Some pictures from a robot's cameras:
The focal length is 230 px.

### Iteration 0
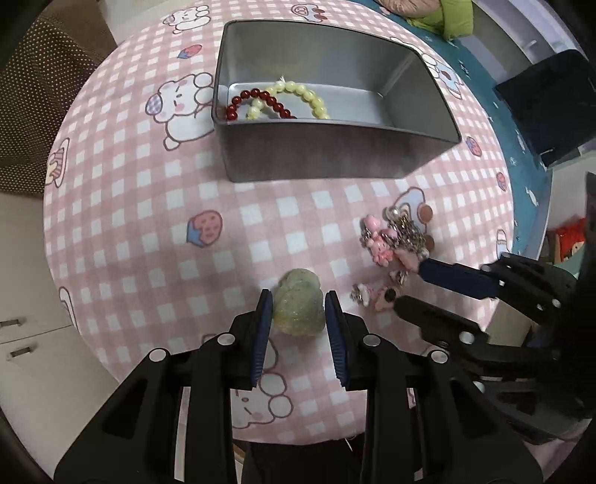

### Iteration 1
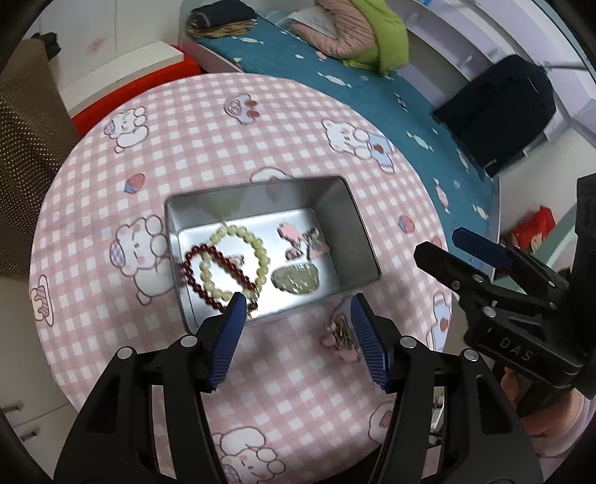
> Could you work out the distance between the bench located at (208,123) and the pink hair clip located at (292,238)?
17.7 centimeters
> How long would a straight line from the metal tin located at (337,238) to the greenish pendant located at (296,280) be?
5.6 centimeters
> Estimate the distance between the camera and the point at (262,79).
29.8 centimeters
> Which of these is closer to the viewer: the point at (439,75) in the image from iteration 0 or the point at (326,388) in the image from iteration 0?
the point at (326,388) in the image from iteration 0
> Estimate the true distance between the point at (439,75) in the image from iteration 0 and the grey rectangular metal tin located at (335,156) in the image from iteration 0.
27.0 centimeters
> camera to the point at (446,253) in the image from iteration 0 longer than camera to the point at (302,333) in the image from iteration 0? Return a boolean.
true
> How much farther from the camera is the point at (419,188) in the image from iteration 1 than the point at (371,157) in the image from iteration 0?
20.2 centimeters
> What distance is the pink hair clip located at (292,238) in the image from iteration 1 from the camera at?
22.1 centimeters
